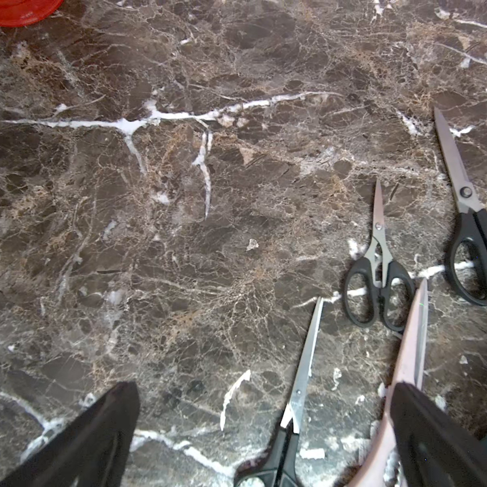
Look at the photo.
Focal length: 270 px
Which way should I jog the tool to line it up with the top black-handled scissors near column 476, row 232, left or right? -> right
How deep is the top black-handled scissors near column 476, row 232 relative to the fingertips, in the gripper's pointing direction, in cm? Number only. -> 14.5
